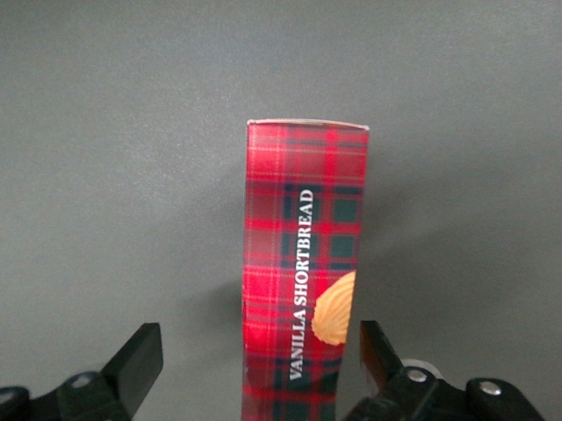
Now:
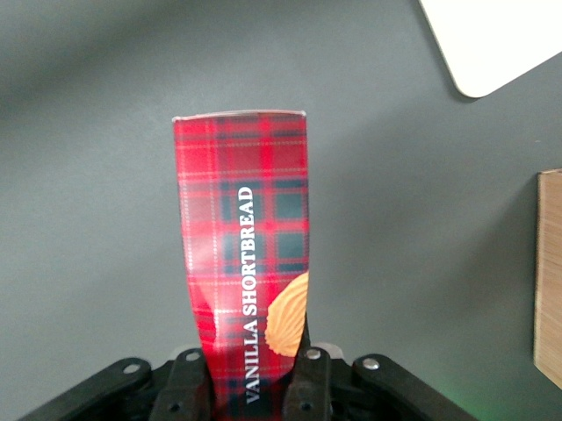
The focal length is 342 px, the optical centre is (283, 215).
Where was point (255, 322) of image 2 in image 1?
moved
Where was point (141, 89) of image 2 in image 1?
out of view
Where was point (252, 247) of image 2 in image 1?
moved
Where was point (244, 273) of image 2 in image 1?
moved
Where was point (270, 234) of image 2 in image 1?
moved
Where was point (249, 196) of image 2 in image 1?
moved
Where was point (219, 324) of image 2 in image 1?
moved
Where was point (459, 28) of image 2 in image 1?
out of view
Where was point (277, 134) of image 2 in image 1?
moved
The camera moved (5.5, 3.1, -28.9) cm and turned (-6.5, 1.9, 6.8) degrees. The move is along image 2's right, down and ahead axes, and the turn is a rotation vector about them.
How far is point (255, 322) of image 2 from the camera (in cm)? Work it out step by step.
Same point in image 1: it moved, so can't triangulate
Estimated depth ~ 10.2 cm
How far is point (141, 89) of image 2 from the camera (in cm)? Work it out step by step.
Same point in image 1: out of view, so can't triangulate
Estimated depth ~ 46.6 cm
